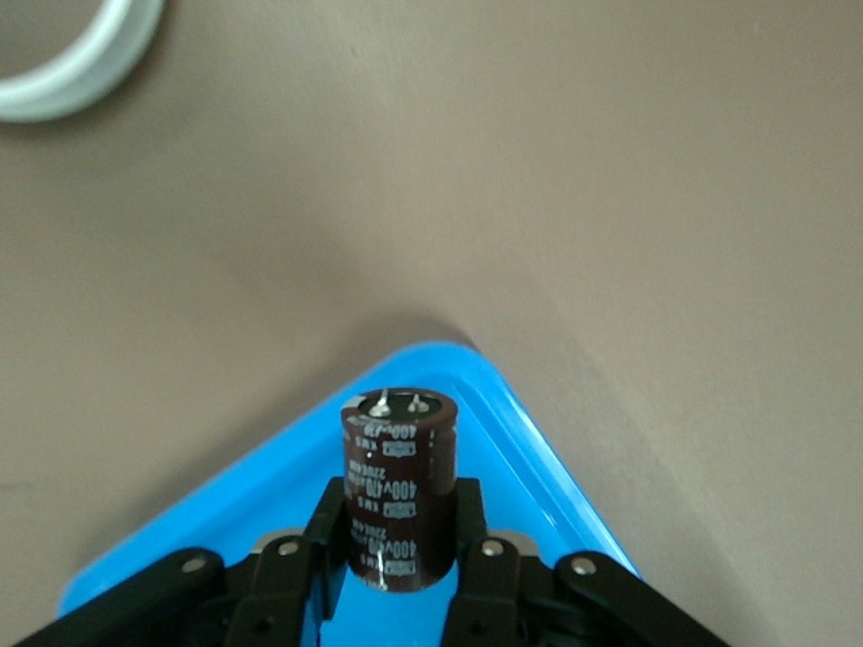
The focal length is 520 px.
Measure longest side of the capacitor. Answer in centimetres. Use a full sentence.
The estimated length of the capacitor is 5.1 centimeters.
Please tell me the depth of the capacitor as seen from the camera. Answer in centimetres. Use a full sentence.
From the viewpoint of this photo, the capacitor is 12.4 centimeters away.
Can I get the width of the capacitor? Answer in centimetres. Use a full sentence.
The capacitor is roughly 2.7 centimeters across.
